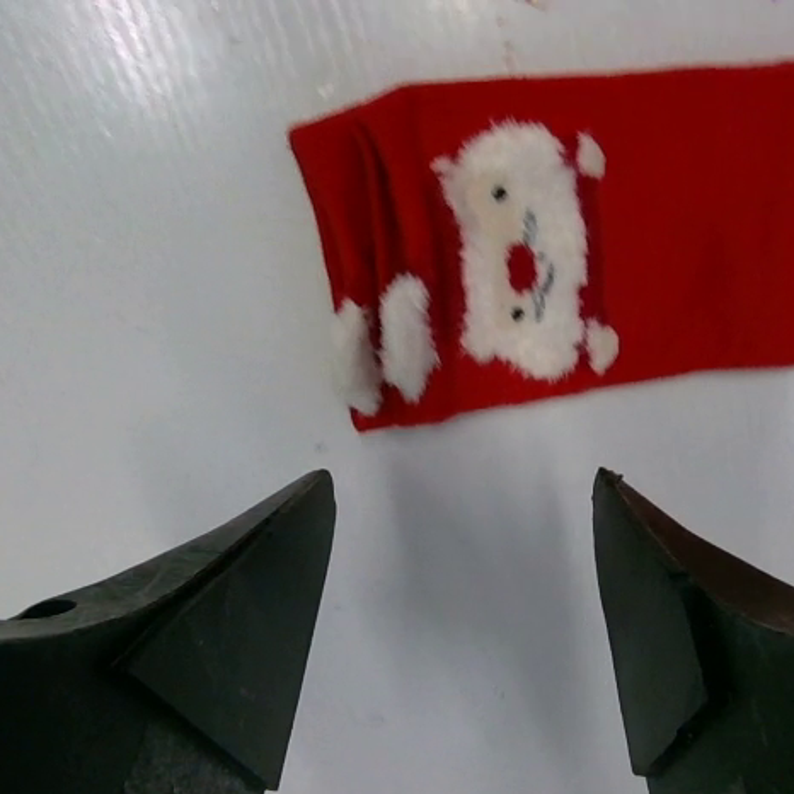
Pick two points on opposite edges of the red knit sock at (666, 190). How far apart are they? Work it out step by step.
Physical span ≈ 7.7 cm
Endpoints: (650, 74), (691, 371)
Span in the image = √((691 − 650)² + (371 − 74)²) = 300 px
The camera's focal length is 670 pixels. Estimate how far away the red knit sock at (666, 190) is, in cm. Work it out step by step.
Distance from the camera = focal length × physical span ÷ span in the image = 670 × 7.7 ÷ 300 = 17.2 cm
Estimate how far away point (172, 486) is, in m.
0.187
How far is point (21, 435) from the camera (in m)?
0.177
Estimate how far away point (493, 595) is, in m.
0.213
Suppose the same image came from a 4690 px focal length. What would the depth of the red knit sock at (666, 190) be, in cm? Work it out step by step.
Distance from the camera = focal length × physical span ÷ span in the image = 4690 × 7.7 ÷ 300 = 120.4 cm
